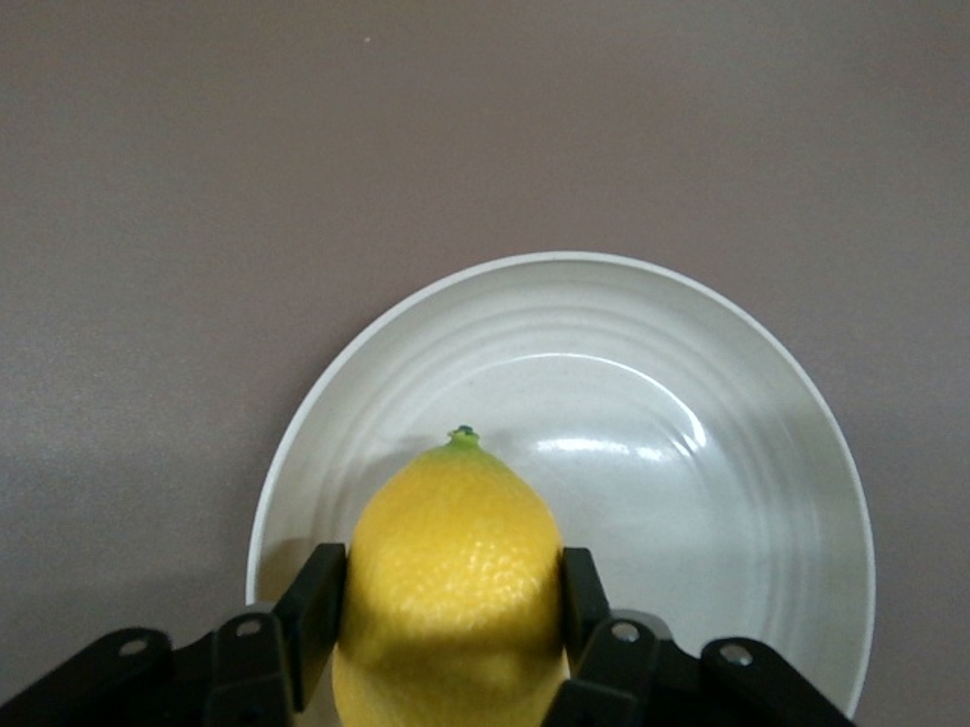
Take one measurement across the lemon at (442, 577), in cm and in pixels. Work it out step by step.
Physical span ≈ 5.1 cm
Opposite edges: (347, 577), (560, 577)
Span in the image = 560 − 347 = 213 px
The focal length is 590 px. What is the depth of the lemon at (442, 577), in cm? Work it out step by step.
Depth = focal length × physical span ÷ span in the image = 590 × 5.1 ÷ 213 = 14.1 cm
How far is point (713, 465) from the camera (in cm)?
20.7
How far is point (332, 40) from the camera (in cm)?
21.0
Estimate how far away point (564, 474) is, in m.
0.198
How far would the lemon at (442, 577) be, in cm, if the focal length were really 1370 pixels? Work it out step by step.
Depth = focal length × physical span ÷ span in the image = 1370 × 5.1 ÷ 213 = 32.8 cm
